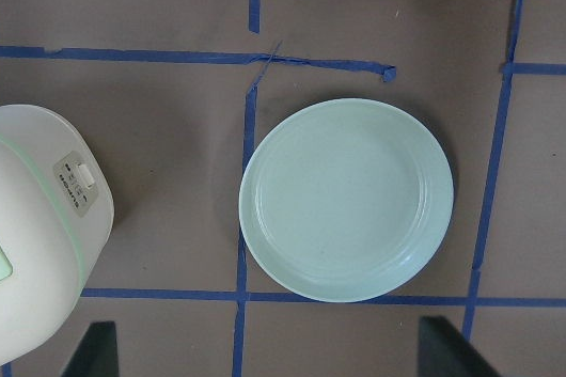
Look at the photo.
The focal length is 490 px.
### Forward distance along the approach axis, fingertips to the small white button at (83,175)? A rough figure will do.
0.24 m or so.

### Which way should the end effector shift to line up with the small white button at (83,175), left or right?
Easy: left.

